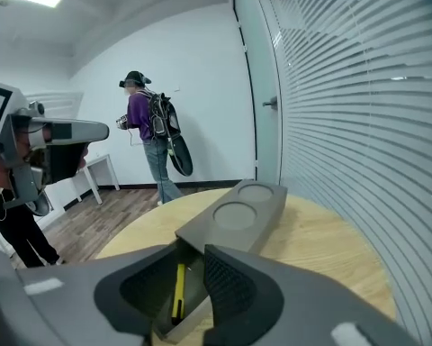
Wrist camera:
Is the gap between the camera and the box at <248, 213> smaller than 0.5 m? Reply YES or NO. YES
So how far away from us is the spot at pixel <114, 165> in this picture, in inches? ~82.0 in
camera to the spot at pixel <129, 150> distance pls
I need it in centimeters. ~191.8 cm
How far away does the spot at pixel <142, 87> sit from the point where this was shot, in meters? ~1.009 m
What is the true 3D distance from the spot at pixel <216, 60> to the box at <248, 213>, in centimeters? ~173.9 cm
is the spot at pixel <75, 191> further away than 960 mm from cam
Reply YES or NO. YES
